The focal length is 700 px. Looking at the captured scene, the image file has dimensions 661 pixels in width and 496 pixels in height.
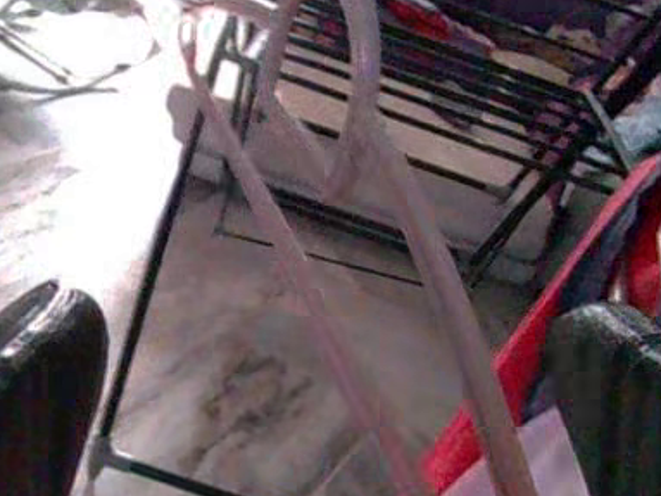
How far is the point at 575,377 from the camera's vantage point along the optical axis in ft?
0.329

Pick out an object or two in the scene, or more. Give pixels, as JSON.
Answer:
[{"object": "pale pink plastic hanger", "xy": [306, 270]}]

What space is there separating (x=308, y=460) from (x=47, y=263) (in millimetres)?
555

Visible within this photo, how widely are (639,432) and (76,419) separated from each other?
70 mm

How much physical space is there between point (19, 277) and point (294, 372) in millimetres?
482

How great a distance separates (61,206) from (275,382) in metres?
0.548

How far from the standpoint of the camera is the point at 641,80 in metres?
1.047

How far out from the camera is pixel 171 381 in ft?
3.454

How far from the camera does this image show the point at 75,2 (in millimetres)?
1621

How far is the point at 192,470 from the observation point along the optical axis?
93.8 centimetres

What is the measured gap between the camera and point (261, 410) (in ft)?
3.502

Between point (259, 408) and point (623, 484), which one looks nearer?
point (623, 484)

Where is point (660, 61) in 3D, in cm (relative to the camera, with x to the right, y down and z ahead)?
(45.0, -25.5, 101.4)

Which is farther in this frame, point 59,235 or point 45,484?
point 59,235

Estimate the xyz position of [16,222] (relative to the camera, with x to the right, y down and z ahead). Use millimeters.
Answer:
(-567, -47, 1219)

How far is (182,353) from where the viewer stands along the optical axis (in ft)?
3.639

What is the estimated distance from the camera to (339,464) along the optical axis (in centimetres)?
103.0

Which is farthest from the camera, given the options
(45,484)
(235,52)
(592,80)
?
(592,80)
